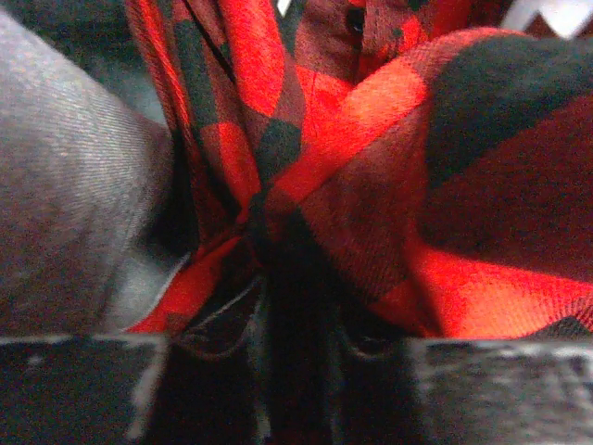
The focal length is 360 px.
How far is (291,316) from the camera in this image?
0.110 meters

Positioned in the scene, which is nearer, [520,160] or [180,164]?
[520,160]

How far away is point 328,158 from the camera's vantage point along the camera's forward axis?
0.093m

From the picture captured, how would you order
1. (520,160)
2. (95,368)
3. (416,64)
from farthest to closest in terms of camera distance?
(416,64) > (520,160) > (95,368)

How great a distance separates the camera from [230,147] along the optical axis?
0.113 meters

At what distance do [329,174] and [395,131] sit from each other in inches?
0.76

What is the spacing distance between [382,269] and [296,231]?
0.087 feet

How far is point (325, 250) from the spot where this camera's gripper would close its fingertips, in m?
0.052

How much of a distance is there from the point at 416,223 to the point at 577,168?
0.101 feet

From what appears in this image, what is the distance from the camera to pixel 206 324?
8.4 cm

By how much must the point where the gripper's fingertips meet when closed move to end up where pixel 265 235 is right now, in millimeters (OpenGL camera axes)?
(-9, 15, 41)

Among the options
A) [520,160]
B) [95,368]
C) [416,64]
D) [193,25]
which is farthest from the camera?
[193,25]

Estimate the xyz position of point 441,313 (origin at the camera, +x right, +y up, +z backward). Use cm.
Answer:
(3.0, -2.0, -7.7)

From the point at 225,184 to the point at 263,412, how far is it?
0.221 ft

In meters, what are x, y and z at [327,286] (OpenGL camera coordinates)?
(0.008, -0.019, -0.110)

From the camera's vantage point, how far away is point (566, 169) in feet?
0.201

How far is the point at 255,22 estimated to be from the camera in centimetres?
10.7

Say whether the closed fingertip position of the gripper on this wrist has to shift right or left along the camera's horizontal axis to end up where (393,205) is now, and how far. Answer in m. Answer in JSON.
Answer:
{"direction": "right", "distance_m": 0.024}

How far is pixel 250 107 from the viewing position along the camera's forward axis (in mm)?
110

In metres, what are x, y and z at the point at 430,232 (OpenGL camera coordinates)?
(0.028, -0.002, -0.078)

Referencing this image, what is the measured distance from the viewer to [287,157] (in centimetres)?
11.0

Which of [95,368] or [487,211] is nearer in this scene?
[95,368]

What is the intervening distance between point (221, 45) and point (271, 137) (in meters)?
0.032

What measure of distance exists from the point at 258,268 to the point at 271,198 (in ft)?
0.091

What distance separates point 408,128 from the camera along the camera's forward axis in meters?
0.085

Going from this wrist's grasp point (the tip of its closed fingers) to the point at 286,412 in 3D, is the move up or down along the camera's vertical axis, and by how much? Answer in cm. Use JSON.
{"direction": "down", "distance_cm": 3.5}

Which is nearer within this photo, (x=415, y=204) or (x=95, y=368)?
(x=95, y=368)
